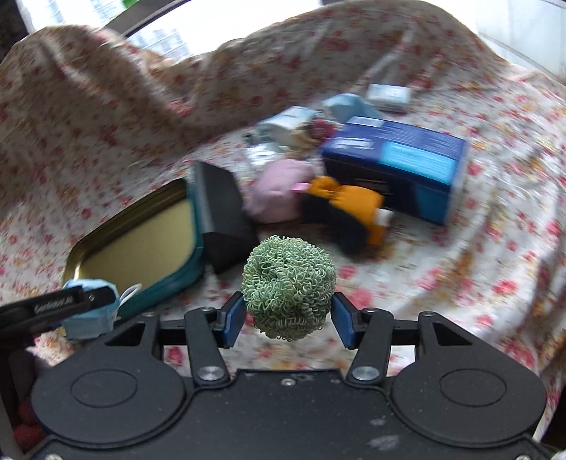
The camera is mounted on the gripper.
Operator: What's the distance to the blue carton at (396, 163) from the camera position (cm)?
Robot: I'd say 24.7 cm.
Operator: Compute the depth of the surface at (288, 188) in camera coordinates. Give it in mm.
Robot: 268 mm, roughly.
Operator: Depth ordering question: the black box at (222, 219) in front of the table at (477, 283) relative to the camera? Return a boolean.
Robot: false
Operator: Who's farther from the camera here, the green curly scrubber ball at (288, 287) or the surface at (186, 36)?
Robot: The surface at (186, 36) is further.
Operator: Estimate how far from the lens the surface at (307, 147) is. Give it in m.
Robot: 0.342 m.
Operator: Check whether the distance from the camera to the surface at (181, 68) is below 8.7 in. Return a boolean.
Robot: false
